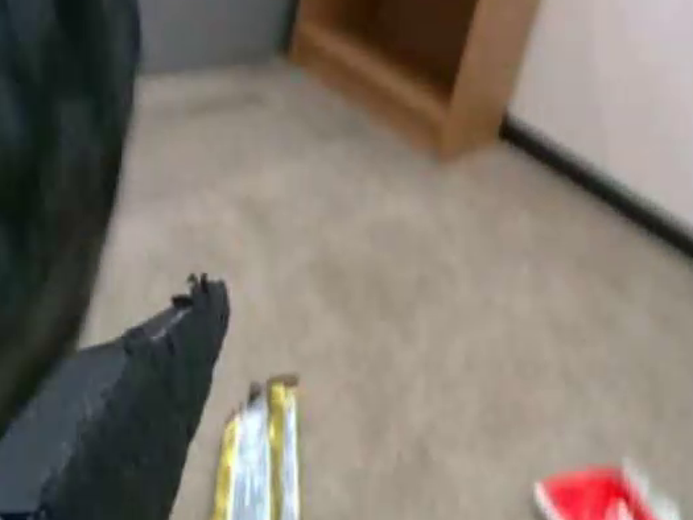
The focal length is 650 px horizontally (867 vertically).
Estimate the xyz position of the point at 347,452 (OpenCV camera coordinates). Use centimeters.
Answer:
(0.3, 13.8, 62.0)

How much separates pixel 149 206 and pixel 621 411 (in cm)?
63.1

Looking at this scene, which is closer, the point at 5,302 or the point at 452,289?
the point at 5,302

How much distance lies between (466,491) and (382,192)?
1.742ft

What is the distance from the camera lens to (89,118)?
7.59 inches

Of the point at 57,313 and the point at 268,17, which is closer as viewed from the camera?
the point at 57,313

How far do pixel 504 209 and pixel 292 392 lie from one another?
2.260ft

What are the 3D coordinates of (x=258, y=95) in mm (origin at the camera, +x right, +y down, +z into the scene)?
(-153, -221, 1209)

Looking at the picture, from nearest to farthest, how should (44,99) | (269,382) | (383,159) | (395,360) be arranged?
(44,99) → (269,382) → (395,360) → (383,159)

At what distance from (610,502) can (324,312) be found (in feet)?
1.186

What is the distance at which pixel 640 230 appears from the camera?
136.0cm

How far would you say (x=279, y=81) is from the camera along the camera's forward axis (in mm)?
1304

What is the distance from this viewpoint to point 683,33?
1.255 meters

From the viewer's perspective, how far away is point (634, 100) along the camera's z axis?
1.327 metres

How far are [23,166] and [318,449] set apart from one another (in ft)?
1.523

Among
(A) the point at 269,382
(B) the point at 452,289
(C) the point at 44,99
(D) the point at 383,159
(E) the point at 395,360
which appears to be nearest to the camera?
(C) the point at 44,99

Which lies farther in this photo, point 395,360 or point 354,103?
point 354,103

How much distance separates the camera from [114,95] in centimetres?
20.3

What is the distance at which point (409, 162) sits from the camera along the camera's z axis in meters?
1.213

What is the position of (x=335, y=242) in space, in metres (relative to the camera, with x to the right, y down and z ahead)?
(-0.011, -0.018, 0.911)

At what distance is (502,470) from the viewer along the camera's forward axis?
66.1 cm

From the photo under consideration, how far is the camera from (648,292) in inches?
44.02

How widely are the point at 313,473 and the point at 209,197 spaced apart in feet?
1.310
